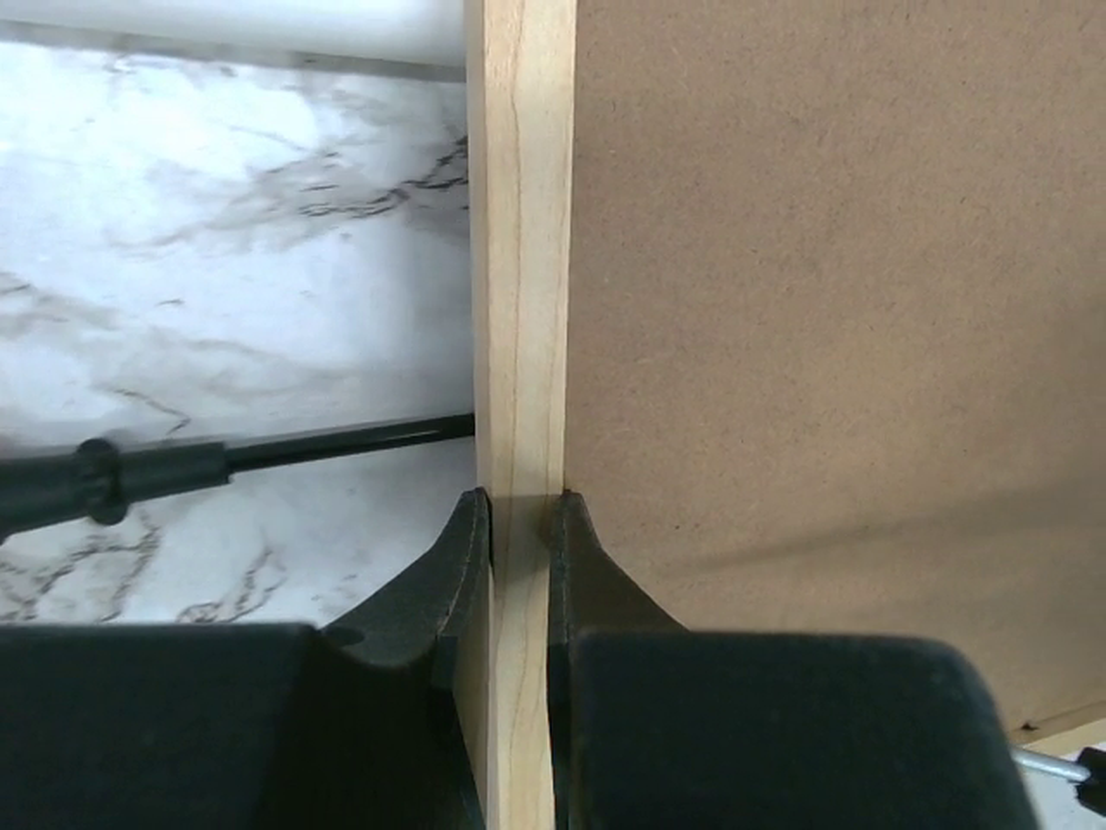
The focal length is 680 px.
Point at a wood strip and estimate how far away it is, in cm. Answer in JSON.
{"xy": [521, 42], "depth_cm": 11.7}
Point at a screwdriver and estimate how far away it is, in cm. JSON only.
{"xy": [94, 483], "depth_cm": 13.0}
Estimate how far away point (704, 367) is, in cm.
15.9
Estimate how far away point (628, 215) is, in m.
0.145
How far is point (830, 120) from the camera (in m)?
0.151
